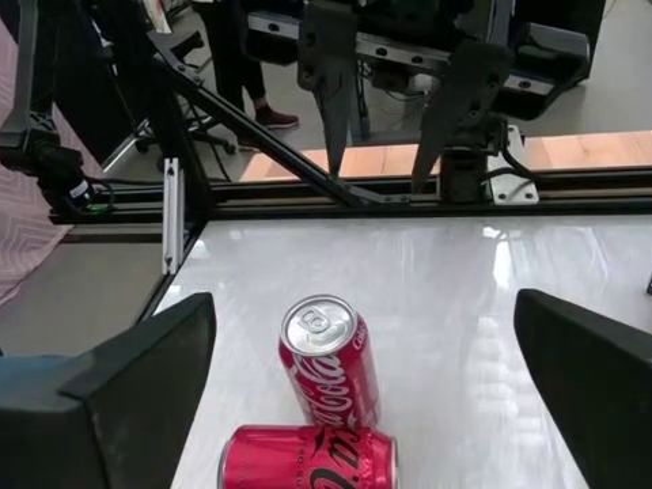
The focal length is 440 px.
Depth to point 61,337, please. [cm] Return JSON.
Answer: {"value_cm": 171.5}
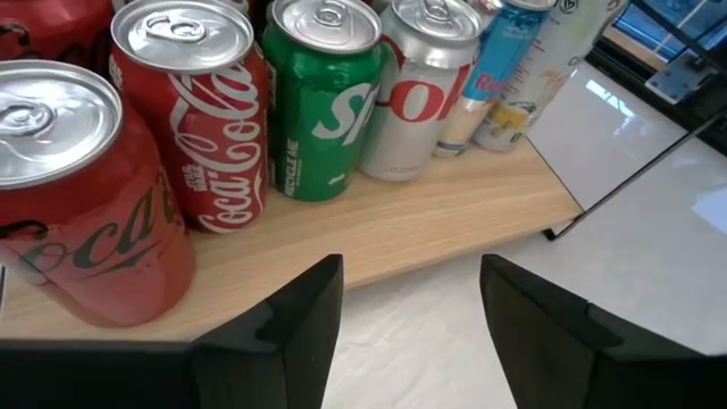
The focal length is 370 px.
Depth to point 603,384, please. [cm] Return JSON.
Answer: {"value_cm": 5.6}
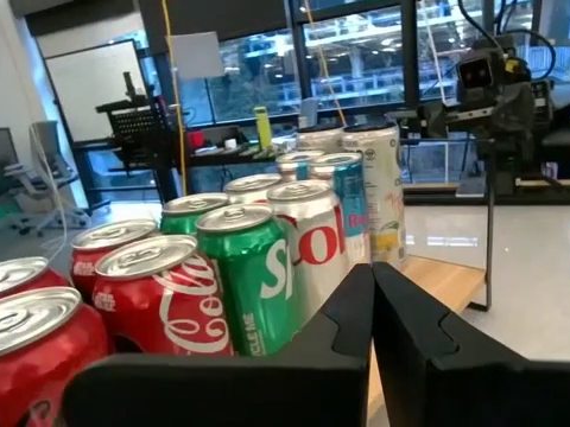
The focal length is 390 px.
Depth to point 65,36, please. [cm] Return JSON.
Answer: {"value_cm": 379.6}
